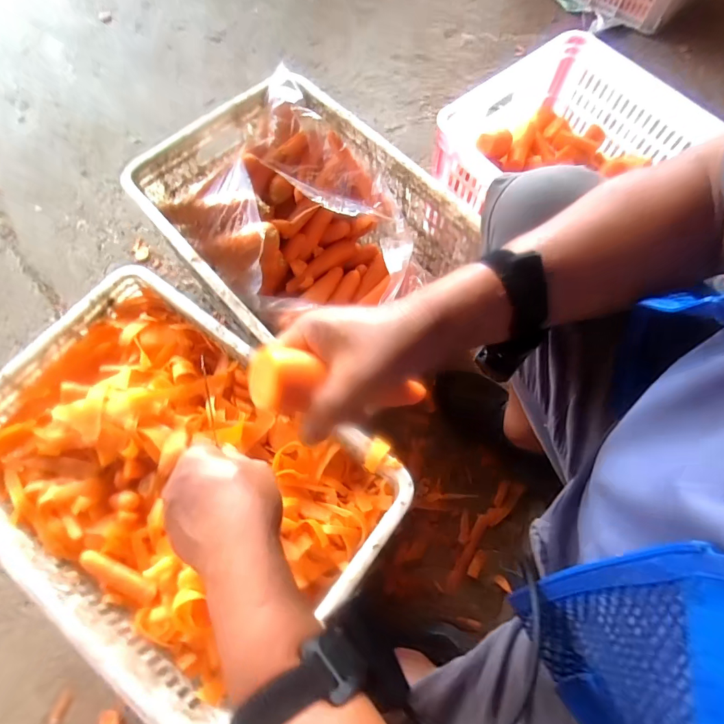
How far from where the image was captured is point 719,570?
16.4 cm

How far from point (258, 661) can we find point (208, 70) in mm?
1291

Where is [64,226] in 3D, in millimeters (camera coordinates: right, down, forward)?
(-666, -303, 943)

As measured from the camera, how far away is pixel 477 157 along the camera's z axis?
2.132 ft

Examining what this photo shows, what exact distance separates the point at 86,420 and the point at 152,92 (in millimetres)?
1009

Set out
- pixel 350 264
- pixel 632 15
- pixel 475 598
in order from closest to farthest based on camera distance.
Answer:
pixel 475 598 → pixel 350 264 → pixel 632 15

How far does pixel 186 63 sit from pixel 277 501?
1.252m

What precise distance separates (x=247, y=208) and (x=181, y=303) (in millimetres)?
198

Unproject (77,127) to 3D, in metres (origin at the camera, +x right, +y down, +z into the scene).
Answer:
(-0.670, -0.552, 0.992)

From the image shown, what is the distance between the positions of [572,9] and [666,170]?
1.280 meters

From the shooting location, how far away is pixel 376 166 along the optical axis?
70.8 cm

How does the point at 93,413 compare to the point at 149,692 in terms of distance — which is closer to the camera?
the point at 149,692

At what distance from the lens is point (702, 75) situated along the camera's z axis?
1.159m

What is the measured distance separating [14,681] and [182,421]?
1.765 ft

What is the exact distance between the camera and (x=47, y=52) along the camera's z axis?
3.532 ft

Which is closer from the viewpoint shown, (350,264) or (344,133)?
(344,133)

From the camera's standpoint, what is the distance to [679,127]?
2.305 ft

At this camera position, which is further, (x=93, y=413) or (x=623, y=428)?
(x=93, y=413)

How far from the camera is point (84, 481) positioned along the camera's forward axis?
0.528m

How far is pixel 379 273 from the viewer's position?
0.825 meters

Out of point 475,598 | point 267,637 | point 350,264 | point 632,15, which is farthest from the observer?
point 632,15

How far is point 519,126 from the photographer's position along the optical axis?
0.848 meters

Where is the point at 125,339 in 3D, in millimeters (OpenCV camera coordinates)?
(-326, -32, 580)
